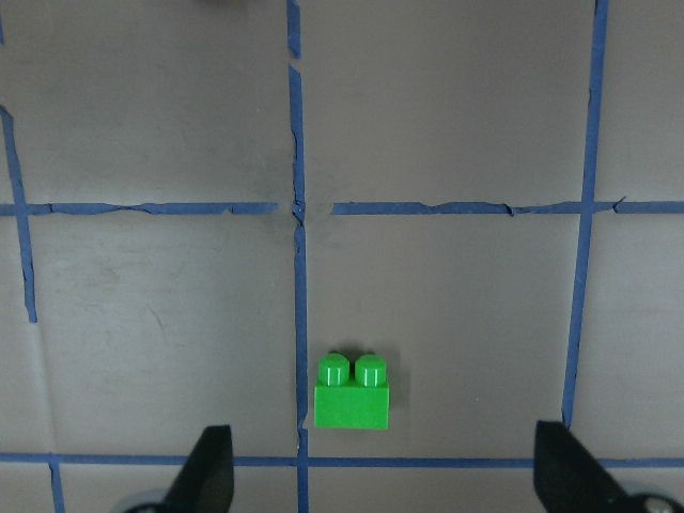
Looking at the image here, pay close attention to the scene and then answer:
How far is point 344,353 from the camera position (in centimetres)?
44.3

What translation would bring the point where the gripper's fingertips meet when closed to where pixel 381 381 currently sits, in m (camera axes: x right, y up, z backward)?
(0.019, -0.046, -0.258)

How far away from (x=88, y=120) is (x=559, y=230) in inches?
15.68

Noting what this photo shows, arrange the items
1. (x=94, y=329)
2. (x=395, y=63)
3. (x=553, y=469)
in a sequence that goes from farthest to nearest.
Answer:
(x=94, y=329) → (x=395, y=63) → (x=553, y=469)

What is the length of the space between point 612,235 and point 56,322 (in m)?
0.489

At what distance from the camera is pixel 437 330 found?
436 mm

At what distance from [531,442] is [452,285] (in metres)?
0.171

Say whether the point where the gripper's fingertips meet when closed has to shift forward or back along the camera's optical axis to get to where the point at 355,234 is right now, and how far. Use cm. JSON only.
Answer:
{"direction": "forward", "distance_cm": 25.8}

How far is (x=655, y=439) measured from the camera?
45.6 cm

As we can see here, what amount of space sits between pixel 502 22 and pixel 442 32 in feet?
0.150

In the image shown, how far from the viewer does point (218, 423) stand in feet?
1.512

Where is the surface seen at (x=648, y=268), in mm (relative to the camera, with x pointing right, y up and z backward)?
(259, -9, -420)

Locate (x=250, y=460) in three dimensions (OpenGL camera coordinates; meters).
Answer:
(-0.088, -0.191, -0.469)

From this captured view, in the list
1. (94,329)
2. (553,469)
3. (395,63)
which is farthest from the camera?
(94,329)

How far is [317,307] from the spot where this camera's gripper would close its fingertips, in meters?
0.276

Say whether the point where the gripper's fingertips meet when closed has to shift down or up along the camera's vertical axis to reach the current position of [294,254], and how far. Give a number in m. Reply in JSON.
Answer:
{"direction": "up", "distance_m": 0.061}

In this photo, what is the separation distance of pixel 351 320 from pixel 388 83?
0.199 m

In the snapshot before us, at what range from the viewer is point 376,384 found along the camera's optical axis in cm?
41.8

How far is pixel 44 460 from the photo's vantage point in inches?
18.65

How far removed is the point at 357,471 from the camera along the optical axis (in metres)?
0.469

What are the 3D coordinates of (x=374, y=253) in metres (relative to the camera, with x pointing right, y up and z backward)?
(0.026, 0.004, -0.422)

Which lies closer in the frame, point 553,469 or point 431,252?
point 553,469

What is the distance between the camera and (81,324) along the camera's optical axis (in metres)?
0.443

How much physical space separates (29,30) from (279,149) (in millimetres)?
216

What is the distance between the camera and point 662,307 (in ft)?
1.402

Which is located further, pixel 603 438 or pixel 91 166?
pixel 603 438

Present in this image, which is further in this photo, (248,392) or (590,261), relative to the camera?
(248,392)
